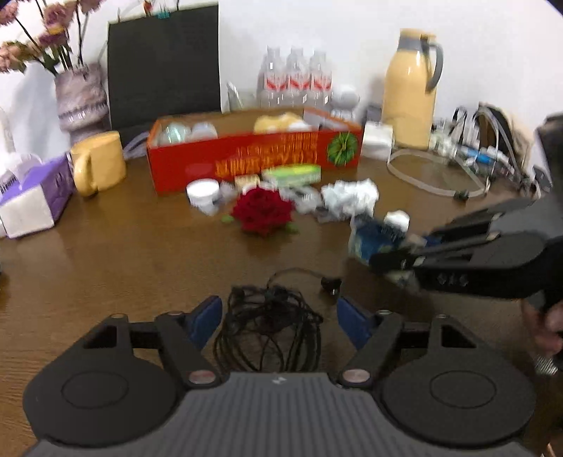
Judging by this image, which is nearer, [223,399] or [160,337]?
[223,399]

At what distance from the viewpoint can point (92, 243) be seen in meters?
0.245

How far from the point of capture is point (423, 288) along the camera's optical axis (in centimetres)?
14.7

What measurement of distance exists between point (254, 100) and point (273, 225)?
19.55 inches

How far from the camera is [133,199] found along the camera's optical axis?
1.077 feet

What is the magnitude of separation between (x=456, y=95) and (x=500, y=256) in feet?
3.418

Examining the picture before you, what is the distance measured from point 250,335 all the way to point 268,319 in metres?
0.017

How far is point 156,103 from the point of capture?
1.540 ft

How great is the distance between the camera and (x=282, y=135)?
1.141 ft

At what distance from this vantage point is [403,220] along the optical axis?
277 mm

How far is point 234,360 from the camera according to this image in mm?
152

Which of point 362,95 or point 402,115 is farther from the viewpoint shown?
point 362,95

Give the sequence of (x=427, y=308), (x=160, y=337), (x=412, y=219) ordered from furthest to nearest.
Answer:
(x=412, y=219) > (x=427, y=308) > (x=160, y=337)

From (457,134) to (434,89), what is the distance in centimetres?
14.3

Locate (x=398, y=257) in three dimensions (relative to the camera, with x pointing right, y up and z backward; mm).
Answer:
(84, -16, -175)

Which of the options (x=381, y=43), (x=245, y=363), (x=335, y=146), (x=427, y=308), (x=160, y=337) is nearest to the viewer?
(x=160, y=337)

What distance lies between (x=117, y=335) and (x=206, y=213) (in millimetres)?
231

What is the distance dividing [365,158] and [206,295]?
15.91 inches

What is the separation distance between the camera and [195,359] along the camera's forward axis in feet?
0.217

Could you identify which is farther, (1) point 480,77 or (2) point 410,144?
(1) point 480,77

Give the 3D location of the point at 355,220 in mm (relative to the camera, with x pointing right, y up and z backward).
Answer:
(63, 13, -214)

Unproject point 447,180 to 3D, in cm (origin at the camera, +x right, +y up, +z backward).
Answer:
(32.2, 10.7, -42.5)

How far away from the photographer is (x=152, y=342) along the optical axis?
3.28 inches
